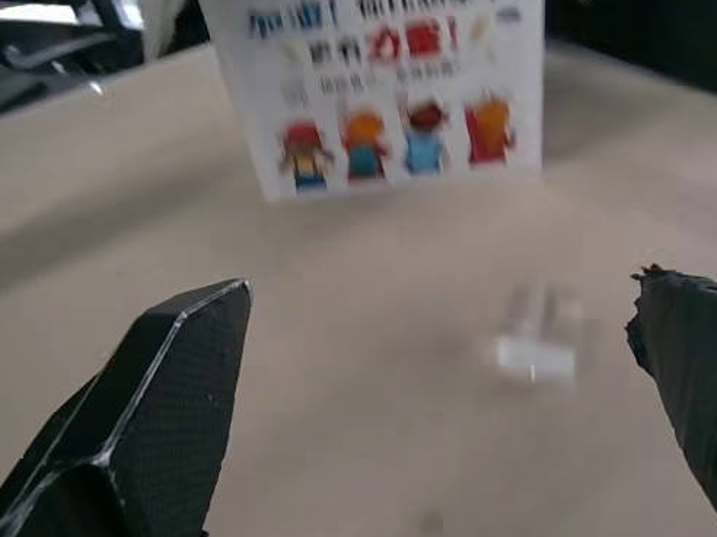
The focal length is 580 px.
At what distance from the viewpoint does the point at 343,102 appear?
0.308 m

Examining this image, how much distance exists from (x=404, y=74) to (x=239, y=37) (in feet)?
0.279

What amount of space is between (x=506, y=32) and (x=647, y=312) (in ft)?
0.743

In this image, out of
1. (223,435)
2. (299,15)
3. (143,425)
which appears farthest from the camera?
(299,15)

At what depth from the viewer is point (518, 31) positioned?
0.282 m

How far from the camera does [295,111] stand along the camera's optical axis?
12.23 inches

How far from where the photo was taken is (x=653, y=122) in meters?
0.355

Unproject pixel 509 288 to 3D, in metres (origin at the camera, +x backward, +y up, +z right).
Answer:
(-0.265, -0.009, 0.070)

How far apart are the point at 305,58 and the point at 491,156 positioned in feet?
0.390

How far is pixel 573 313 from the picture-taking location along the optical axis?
246 millimetres

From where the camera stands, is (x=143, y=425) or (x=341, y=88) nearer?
(x=143, y=425)

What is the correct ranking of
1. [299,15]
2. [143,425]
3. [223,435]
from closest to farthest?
[143,425] → [223,435] → [299,15]

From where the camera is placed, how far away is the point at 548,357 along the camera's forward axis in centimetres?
23.1

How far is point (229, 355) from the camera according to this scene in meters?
0.093

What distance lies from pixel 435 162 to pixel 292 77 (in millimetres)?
94

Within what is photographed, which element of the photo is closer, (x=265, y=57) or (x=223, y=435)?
(x=223, y=435)

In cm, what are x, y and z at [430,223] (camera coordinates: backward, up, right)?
(-31.3, 2.5, 4.0)

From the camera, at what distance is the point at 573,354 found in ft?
0.755

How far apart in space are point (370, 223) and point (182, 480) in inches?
10.02

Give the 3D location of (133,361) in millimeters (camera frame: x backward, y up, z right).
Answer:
(-70, -11, -27)

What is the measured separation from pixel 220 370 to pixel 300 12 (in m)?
0.234

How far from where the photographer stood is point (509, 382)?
226 mm
